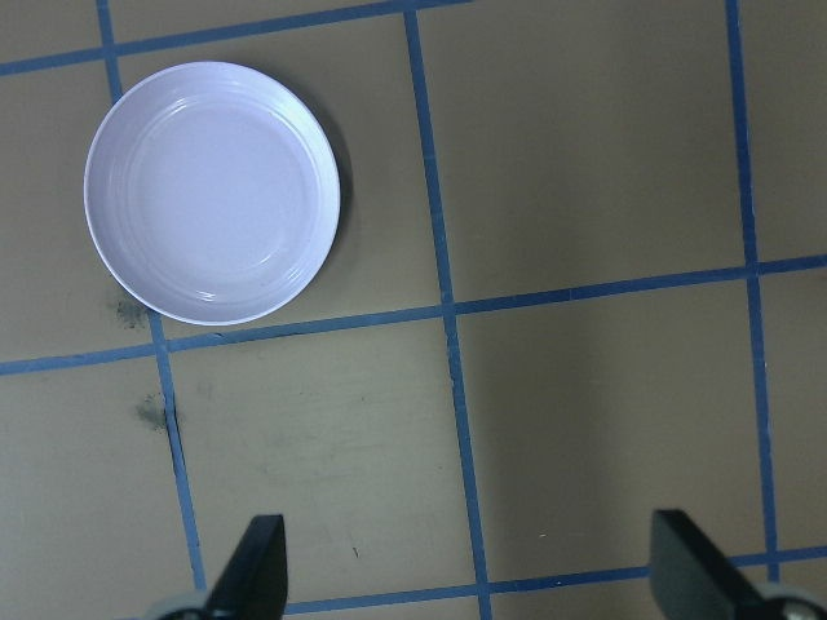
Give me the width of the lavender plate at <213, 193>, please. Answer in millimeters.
197
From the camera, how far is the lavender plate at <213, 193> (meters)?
0.477
